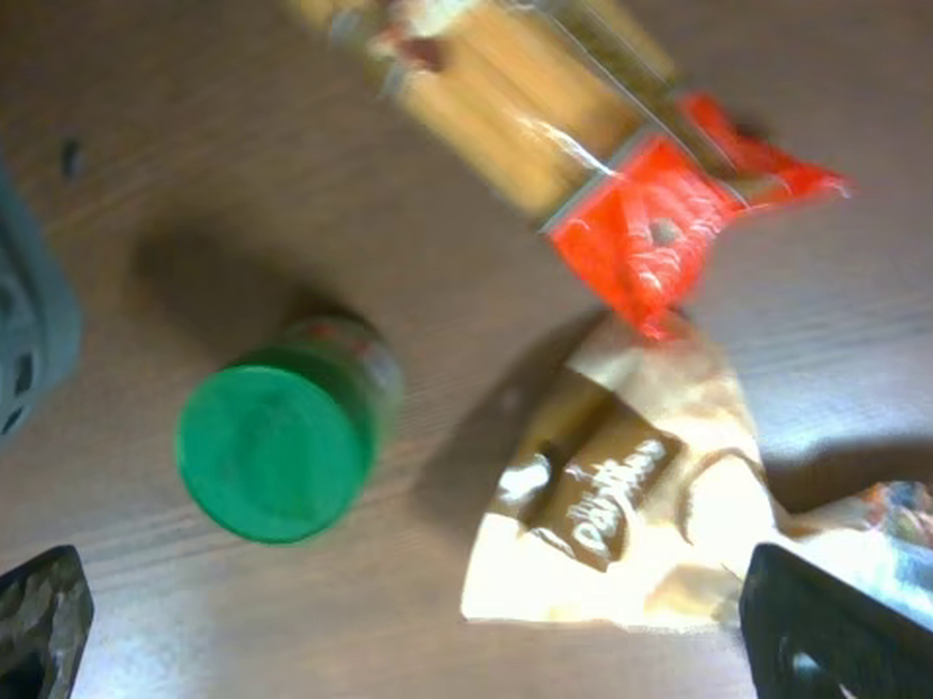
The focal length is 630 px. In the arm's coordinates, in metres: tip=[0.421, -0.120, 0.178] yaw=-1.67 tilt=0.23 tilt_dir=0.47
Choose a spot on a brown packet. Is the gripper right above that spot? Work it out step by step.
Brown packet: pixel (630, 517)
Spot straight below the gripper: (476, 330)
Offset right in the picture ~ 0.065 m
Offset up in the picture ~ -0.067 m
Picture right, in the arm's axes = (cos(yaw), sin(yaw)) = (cos(-1.67), sin(-1.67)) = (-0.099, -0.995)
Picture up, in the arm's axes = (-sin(yaw), cos(yaw)) = (0.995, -0.099)
Move = offset right * picture right + offset up * picture up = 0.065 * (-0.099, -0.995) + (-0.067) * (0.995, -0.099) = (-0.073, -0.058) m
Goal = tip + move = (0.421, -0.120) + (-0.073, -0.058) = (0.348, -0.178) m
Distance to move = sqrt((-0.073)**2 + (-0.058)**2) = 0.093 m
Lined up (within 0.02 m)? 0.093 >= 0.02, so no
